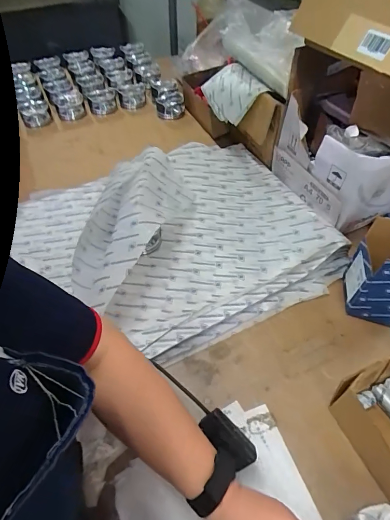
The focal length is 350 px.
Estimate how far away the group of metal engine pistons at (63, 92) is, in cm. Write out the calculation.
Endpoints: (41, 58), (78, 120)
Actual span ≈ 22.0 cm
Apparent span = √((78 - 41)² + (120 - 58)²) = 72 px
Distance = focal length × actual span / apparent span = 350 × 22.0 / 72 = 106.9 cm
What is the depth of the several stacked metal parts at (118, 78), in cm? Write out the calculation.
Endpoints: (100, 47), (141, 108)
Actual span ≈ 23.2 cm
Apparent span = √((141 - 100)² + (108 - 47)²) = 73 px
Distance = focal length × actual span / apparent span = 350 × 23.2 / 73 = 111.2 cm
